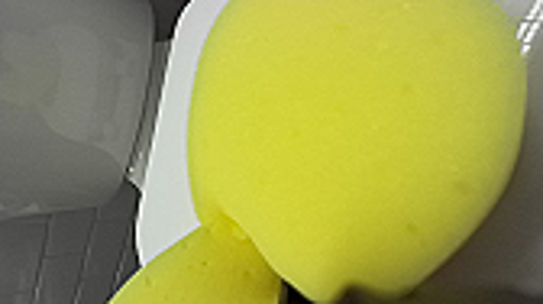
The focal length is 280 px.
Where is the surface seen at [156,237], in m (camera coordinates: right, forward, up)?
(-0.114, 0.299, -0.088)

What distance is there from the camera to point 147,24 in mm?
377

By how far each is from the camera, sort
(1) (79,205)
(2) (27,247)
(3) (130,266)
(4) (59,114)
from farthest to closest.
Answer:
(3) (130,266)
(2) (27,247)
(1) (79,205)
(4) (59,114)

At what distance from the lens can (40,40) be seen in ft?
1.02

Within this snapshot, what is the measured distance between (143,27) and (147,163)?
0.606 feet

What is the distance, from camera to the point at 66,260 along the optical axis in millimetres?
609

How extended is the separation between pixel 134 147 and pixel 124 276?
1.592 ft

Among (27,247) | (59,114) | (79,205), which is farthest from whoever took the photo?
(27,247)

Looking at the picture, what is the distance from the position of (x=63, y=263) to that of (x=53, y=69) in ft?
1.57

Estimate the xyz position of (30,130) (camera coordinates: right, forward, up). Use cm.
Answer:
(-27.3, 32.7, 2.8)

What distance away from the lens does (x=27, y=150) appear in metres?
0.33

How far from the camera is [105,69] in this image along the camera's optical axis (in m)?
0.35

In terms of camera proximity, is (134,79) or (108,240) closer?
(134,79)

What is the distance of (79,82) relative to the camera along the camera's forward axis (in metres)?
0.34

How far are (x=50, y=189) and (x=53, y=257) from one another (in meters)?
0.32

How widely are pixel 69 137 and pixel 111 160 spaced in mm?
60

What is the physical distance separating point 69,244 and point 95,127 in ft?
1.24

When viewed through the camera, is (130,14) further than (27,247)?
No

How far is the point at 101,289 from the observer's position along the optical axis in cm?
69.6

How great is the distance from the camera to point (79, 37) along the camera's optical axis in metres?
0.33

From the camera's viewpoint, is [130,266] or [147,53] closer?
[147,53]

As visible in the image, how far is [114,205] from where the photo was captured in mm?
628

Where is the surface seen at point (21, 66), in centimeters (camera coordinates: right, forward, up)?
(-26.4, 30.4, 9.6)
